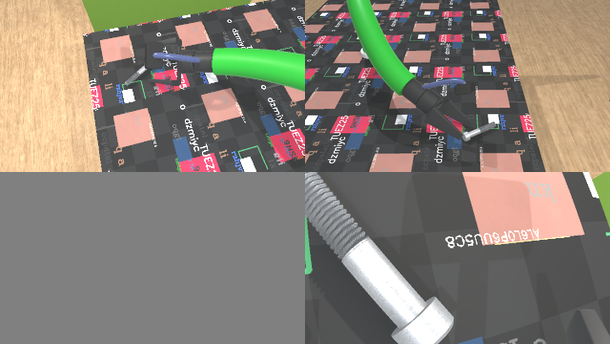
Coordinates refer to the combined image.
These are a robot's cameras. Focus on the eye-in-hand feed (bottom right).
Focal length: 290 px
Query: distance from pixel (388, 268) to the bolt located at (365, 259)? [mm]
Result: around 10 millimetres
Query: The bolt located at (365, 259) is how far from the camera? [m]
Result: around 0.109 metres
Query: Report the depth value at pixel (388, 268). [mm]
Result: around 113 millimetres
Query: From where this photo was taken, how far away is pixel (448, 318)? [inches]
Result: around 4.5 inches
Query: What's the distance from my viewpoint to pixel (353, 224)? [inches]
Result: around 4.4 inches
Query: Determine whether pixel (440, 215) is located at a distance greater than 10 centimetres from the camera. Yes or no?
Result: yes
